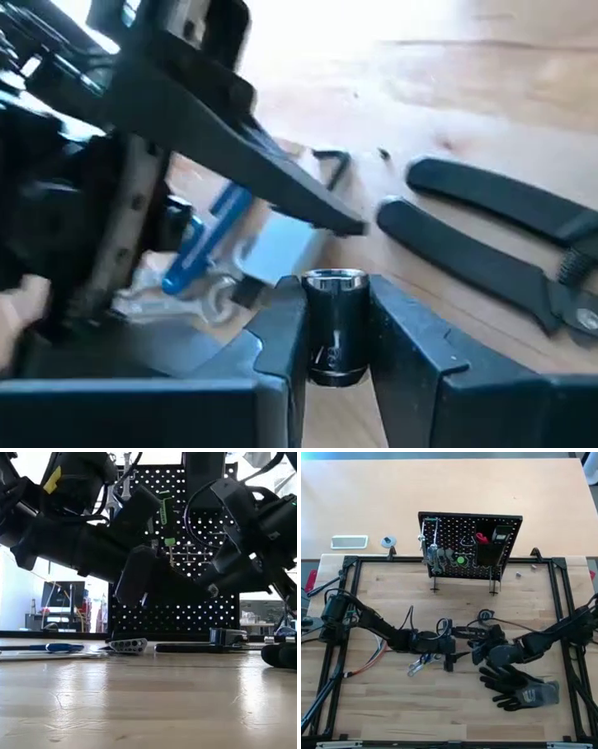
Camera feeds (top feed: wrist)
Euclidean distance, fingertips → the small black-silver bar near (331, 326)? Write numbers in words. Answer: eighteen millimetres
